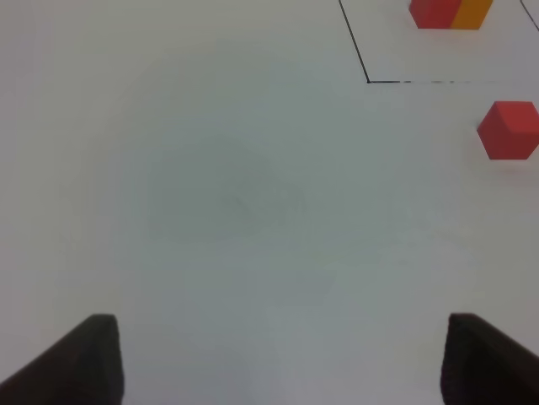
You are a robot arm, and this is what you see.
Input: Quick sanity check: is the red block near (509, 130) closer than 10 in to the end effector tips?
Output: no
